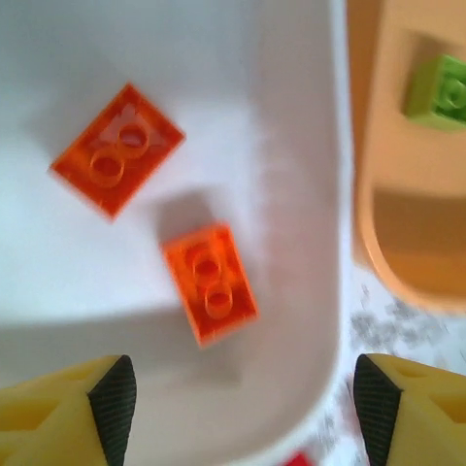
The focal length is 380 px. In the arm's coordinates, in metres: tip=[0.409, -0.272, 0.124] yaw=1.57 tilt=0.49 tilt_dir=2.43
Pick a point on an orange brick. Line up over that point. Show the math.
Orange brick: at (131, 138)
Going straight down, the gripper lands at: (182, 295)
Gap right in the picture ≈ -0.020 m
Gap up in the picture ≈ 0.069 m
Picture right, in the arm's axes = (cos(yaw), sin(yaw)) = (cos(1.57), sin(1.57)) = (0.001, 1.000)
Picture up, in the arm's axes = (-sin(yaw), cos(yaw)) = (-1.000, 0.001)
Move = gap right × picture right + gap up × picture up = -0.020 × (0.001, 1.000) + 0.069 × (-1.000, 0.001) = (-0.069, -0.020) m
Target = tip + move = (0.409, -0.272) + (-0.069, -0.020) = (0.340, -0.292) m
Distance to move = √((-0.069)² + (-0.020)²) = 0.072 m
Lined up already (within 0.02 m)? 0.072 ≥ 0.02, so no
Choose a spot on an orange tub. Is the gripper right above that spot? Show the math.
Orange tub: at (450, 201)
Going straight down, the gripper lands at: (182, 295)
Gap right in the picture ≈ 0.173 m
Gap up in the picture ≈ 0.039 m
Picture right, in the arm's axes = (cos(yaw), sin(yaw)) = (cos(1.57), sin(1.57)) = (0.001, 1.000)
Picture up, in the arm's axes = (-sin(yaw), cos(yaw)) = (-1.000, 0.001)
Move = gap right × picture right + gap up × picture up = 0.173 × (0.001, 1.000) + 0.039 × (-1.000, 0.001) = (-0.039, 0.173) m
Target = tip + move = (0.409, -0.272) + (-0.039, 0.173) = (0.370, -0.099) m
Distance to move = √((-0.039)² + 0.173²) = 0.177 m
Lined up (within 0.02 m)? 0.177 ≥ 0.02, so no
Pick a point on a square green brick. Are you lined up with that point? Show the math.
Square green brick: at (446, 84)
Going straight down, the gripper lands at: (182, 295)
Gap right in the picture ≈ 0.142 m
Gap up in the picture ≈ 0.101 m
Picture right, in the arm's axes = (cos(yaw), sin(yaw)) = (cos(1.57), sin(1.57)) = (0.001, 1.000)
Picture up, in the arm's axes = (-sin(yaw), cos(yaw)) = (-1.000, 0.001)
Move = gap right × picture right + gap up × picture up = 0.142 × (0.001, 1.000) + 0.101 × (-1.000, 0.001) = (-0.101, 0.142) m
Target = tip + move = (0.409, -0.272) + (-0.101, 0.142) = (0.308, -0.130) m
Distance to move = √((-0.101)² + 0.142²) = 0.174 m
Lined up (within 0.02 m)? 0.174 ≥ 0.02, so no
